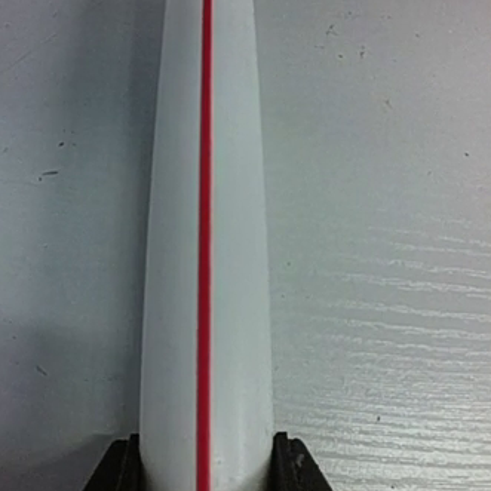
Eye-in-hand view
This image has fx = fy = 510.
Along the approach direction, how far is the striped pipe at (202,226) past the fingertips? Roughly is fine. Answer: 2 centimeters
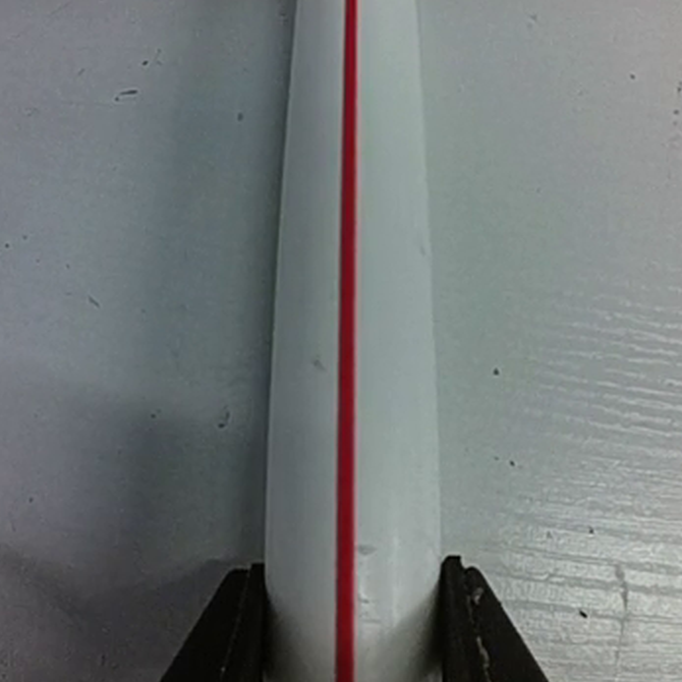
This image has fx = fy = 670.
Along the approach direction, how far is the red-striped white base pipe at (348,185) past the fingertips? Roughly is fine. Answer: 5 centimeters
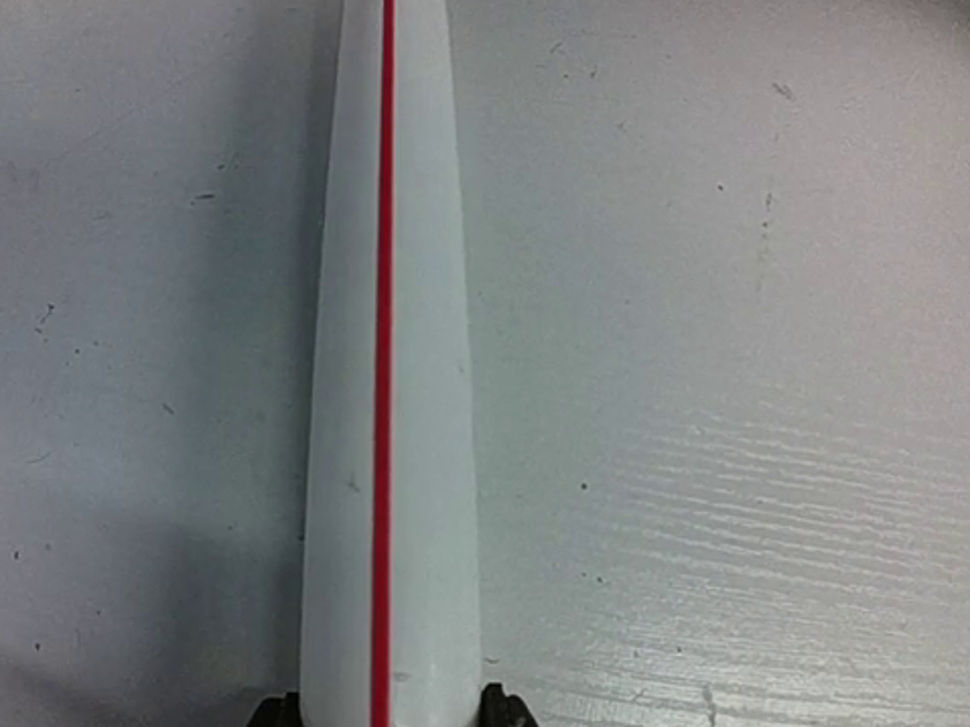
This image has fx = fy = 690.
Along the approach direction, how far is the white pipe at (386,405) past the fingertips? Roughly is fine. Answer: 3 centimeters
